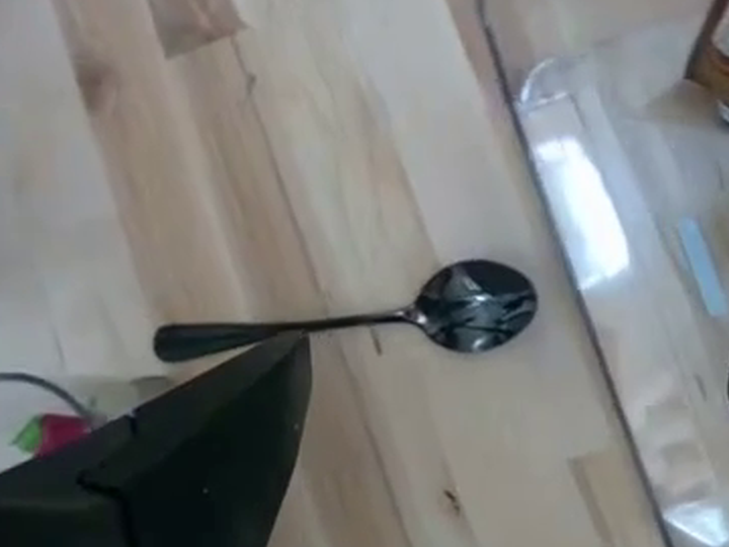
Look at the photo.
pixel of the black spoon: 363,323
